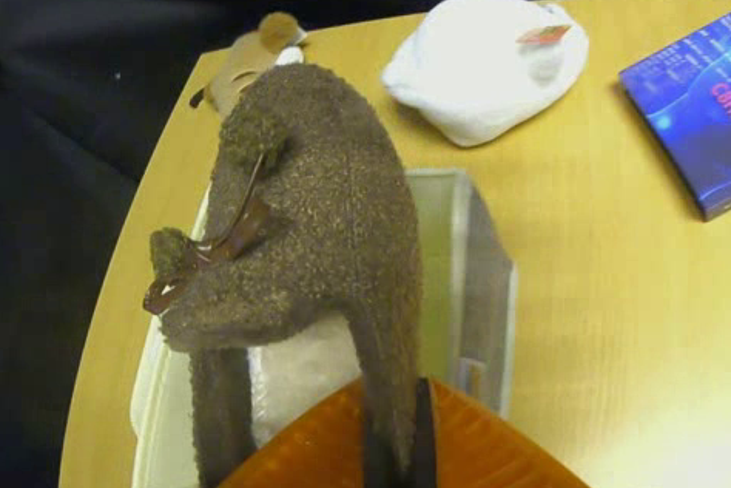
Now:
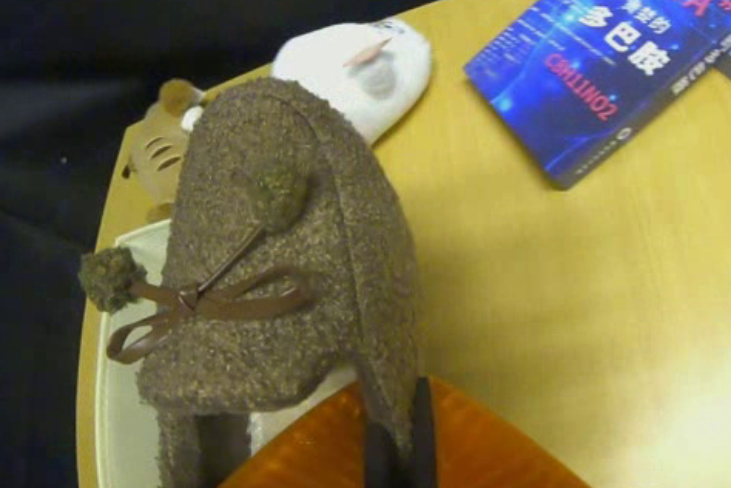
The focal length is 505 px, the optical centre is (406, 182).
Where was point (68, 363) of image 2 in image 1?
[81, 296]
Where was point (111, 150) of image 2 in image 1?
[178, 75]
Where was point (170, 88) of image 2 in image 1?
[272, 21]
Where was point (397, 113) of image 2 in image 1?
[543, 104]
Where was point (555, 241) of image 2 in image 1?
[686, 269]
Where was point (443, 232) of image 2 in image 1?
[570, 240]
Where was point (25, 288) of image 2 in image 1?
[46, 206]
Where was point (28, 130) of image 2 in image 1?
[91, 39]
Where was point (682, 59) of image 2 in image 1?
out of view
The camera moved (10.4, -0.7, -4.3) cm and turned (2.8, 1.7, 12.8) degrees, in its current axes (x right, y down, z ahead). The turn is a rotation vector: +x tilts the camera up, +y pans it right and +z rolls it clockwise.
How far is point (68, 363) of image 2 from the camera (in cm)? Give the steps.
In image 1: (81, 296)
Lens distortion: too large to triangulate
Estimated depth ≈ 76.4 cm
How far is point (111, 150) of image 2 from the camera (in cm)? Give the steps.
In image 1: (178, 75)
Lens distortion: too large to triangulate
Estimated depth ≈ 91.0 cm
